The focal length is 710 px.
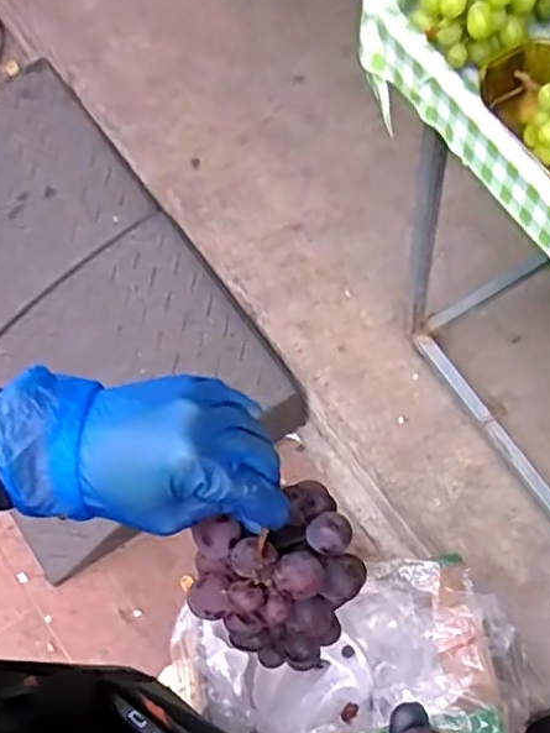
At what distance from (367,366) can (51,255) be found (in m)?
0.689

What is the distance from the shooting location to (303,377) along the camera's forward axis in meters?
1.344

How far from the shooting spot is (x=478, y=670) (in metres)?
0.919

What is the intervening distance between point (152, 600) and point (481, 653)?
2.155 ft

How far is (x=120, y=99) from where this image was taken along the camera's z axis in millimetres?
1671

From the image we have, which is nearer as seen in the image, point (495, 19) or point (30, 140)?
point (495, 19)

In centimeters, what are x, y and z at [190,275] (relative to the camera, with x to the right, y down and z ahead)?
(-15.4, -16.0, 146.8)

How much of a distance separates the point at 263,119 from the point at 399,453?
0.764m

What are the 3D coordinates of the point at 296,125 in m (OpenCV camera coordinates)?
(0.054, -0.468, 1.593)

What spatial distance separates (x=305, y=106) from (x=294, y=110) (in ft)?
0.081

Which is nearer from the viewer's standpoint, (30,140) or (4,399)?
(4,399)

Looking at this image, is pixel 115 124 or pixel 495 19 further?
pixel 115 124

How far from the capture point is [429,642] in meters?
0.951

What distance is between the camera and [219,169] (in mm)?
1568

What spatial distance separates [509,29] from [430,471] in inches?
28.00

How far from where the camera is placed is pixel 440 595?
96.8cm

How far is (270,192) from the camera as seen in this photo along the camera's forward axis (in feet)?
5.034

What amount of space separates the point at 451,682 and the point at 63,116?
1.365 m

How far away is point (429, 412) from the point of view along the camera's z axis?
1277 millimetres

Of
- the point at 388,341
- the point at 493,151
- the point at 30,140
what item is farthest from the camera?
the point at 30,140

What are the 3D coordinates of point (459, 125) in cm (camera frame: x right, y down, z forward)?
(17.9, -22.0, 72.5)

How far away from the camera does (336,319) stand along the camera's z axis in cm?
139.1

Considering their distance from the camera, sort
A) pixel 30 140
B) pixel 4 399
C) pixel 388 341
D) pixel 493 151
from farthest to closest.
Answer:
pixel 30 140
pixel 388 341
pixel 493 151
pixel 4 399
